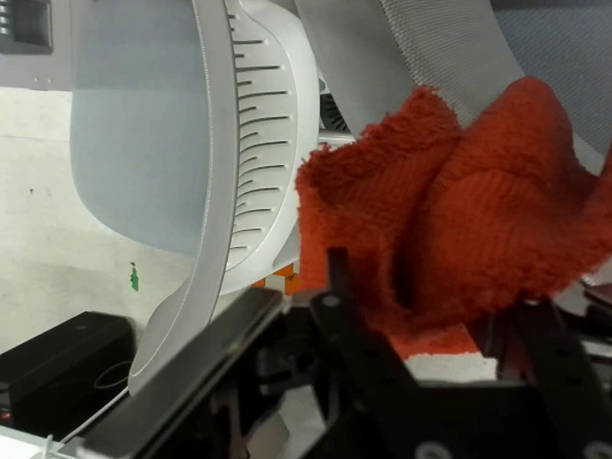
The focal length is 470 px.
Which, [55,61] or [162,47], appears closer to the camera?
[162,47]

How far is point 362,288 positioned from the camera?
15.1 centimetres

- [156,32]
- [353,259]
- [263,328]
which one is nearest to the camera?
[263,328]

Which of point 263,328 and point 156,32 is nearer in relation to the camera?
point 263,328

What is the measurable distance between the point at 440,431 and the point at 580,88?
2.146 ft

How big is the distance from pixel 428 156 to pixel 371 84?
9.1cm

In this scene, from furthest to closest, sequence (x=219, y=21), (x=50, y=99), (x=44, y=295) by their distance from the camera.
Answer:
(x=44, y=295)
(x=50, y=99)
(x=219, y=21)

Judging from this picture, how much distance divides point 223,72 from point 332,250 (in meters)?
0.23

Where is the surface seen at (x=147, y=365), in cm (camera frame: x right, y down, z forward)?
(-15.5, 13.3, 46.6)

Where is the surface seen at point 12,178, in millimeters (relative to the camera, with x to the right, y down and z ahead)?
(-943, -164, 1551)

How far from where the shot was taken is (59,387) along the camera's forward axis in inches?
48.71

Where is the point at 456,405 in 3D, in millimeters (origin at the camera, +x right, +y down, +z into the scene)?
(28, 33, 87)

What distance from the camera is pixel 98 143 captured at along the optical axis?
2.991ft

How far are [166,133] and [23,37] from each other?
321 millimetres

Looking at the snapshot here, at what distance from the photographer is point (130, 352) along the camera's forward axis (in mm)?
1504

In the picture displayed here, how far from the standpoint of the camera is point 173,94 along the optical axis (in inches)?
33.08

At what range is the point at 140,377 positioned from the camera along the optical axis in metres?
0.47

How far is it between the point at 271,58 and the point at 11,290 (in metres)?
1.47

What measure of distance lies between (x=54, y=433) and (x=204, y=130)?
0.93 m

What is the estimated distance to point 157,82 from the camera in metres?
0.85

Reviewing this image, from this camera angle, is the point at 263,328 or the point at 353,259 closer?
the point at 263,328

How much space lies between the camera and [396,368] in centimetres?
8.9

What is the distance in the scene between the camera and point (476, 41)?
33.9 cm
